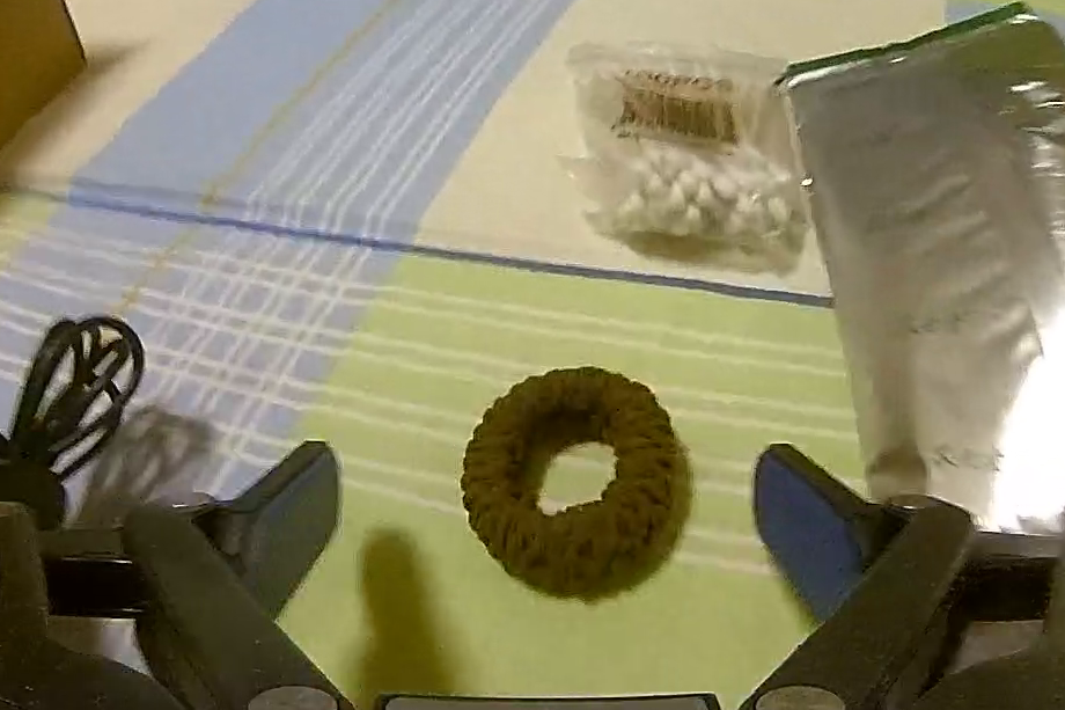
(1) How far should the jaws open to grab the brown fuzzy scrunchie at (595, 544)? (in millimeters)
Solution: Best guess: 45 mm.
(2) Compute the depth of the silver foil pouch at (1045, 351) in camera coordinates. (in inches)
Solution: The depth is 6 in.
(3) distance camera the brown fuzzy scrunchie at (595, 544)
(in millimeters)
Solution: Its depth is about 160 mm.
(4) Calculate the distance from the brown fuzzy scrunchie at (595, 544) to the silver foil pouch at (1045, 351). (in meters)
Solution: My estimate is 0.09 m.
